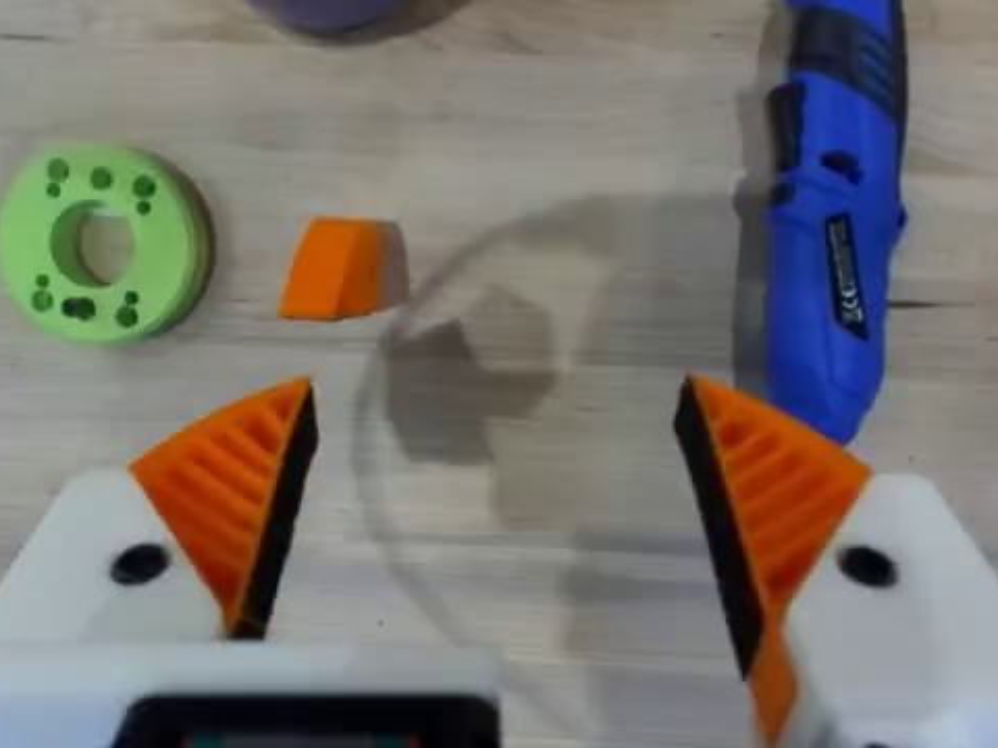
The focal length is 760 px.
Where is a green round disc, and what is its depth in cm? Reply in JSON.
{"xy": [82, 179], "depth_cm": 33.0}
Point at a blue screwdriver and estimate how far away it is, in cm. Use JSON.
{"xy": [838, 104], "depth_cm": 30.3}
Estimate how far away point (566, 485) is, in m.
0.358
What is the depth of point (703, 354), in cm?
35.0
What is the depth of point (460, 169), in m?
0.346
